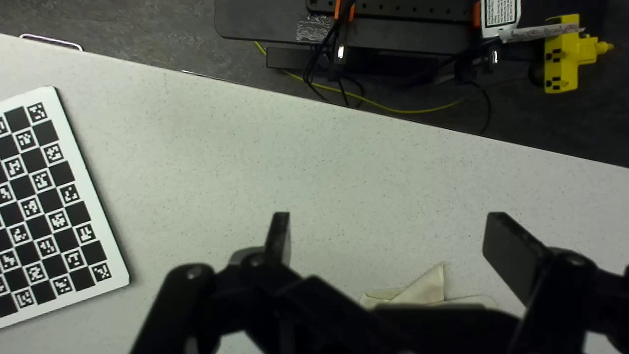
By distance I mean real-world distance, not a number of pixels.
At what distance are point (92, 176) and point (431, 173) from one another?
49.8 centimetres

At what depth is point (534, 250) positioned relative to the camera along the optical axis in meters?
0.125

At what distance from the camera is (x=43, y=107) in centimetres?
51.3

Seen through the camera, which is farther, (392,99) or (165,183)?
(392,99)

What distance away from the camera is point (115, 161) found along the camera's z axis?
53.0 centimetres

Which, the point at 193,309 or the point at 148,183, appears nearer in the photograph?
the point at 193,309

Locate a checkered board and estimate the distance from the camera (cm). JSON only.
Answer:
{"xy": [46, 211], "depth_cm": 53.1}

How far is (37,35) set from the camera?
4.443 ft

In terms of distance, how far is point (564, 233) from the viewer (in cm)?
53.5

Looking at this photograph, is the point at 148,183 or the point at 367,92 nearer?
the point at 148,183

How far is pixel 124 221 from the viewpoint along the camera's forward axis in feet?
1.777

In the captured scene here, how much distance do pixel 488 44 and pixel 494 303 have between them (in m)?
0.387

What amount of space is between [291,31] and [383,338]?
1.822ft

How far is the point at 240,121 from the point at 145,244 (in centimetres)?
23.7

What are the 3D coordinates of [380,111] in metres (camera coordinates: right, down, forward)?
(0.246, -0.254, 1.366)

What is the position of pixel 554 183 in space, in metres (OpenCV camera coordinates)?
(0.348, 0.007, 0.524)

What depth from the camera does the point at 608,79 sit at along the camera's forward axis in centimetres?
134.6

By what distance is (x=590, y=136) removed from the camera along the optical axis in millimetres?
1370
